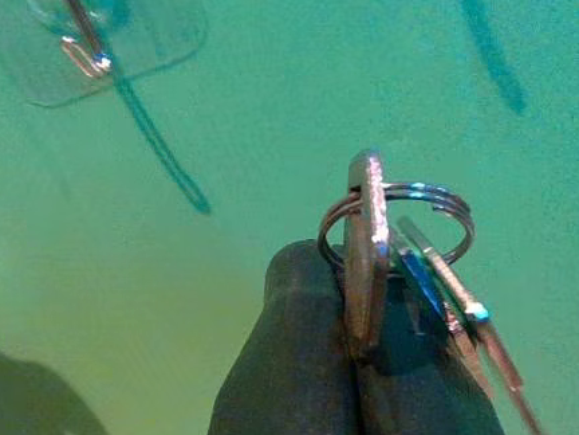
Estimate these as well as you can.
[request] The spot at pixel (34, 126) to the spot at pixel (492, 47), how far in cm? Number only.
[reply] 12
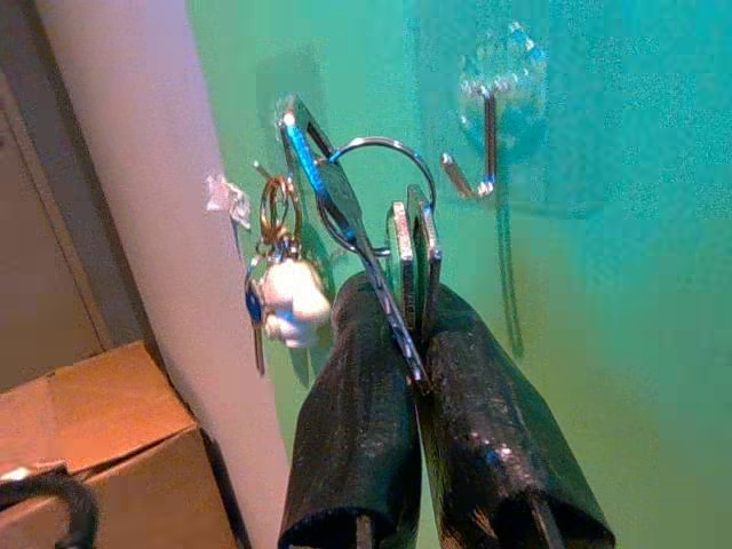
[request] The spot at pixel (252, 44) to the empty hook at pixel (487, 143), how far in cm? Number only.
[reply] 13
